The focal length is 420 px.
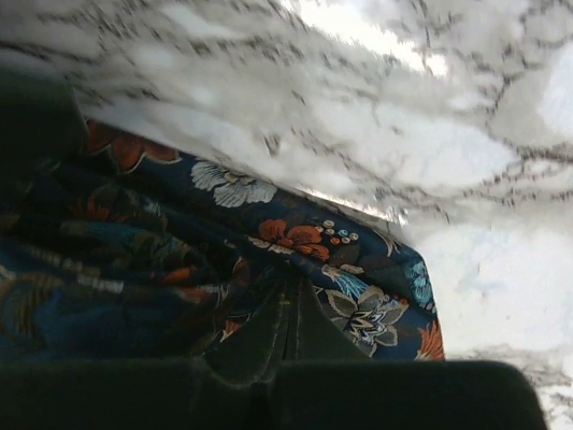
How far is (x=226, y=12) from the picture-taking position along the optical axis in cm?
11.5

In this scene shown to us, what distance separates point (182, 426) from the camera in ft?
0.114

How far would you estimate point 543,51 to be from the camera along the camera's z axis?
131 mm

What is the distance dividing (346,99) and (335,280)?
0.059 meters

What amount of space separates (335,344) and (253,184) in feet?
0.211

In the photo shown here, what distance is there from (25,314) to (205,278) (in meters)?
0.049

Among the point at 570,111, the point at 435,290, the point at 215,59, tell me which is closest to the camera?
the point at 215,59

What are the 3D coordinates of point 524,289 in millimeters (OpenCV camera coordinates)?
(104, 32, 176)

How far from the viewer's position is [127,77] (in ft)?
0.387

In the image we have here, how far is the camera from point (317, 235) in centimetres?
14.1

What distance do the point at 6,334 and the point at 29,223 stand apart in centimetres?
3.1

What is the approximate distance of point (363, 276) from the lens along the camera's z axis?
0.489 ft

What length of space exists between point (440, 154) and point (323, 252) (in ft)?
0.171

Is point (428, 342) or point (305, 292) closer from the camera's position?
point (305, 292)

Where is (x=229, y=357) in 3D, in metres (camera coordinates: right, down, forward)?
(-0.011, 0.027, 0.081)

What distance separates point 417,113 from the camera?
0.134 meters

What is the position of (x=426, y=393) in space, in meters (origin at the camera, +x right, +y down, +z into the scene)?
(0.011, 0.014, 0.031)

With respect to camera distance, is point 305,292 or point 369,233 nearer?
point 305,292

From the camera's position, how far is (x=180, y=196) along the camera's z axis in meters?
0.130

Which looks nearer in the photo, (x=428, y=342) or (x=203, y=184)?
(x=203, y=184)

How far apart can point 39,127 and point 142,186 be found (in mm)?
52

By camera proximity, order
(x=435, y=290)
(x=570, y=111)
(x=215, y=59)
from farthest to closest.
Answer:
(x=435, y=290) → (x=570, y=111) → (x=215, y=59)

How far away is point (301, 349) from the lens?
3.31 inches
